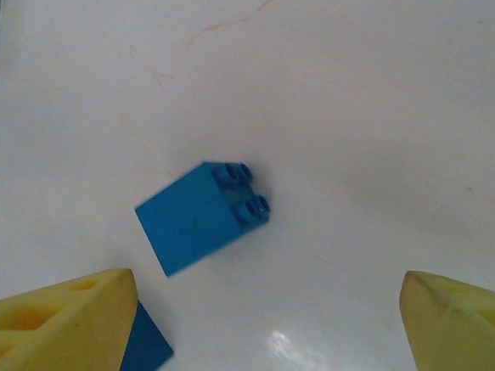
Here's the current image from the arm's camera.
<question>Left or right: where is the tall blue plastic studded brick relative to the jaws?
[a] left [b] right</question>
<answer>[a]</answer>
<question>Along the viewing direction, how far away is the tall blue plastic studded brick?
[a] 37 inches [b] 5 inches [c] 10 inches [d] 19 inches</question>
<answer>[b]</answer>
